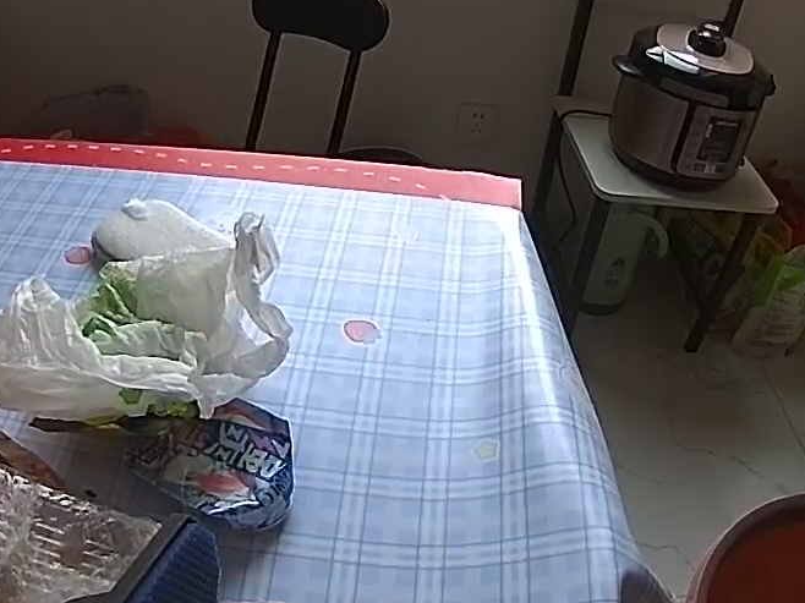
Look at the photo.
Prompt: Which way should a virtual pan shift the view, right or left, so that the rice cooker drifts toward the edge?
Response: Left

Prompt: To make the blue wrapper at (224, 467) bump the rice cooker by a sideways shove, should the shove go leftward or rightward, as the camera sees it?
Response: Rightward

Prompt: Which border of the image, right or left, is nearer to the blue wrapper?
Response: Left

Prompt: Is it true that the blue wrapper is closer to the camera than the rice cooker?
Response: Yes

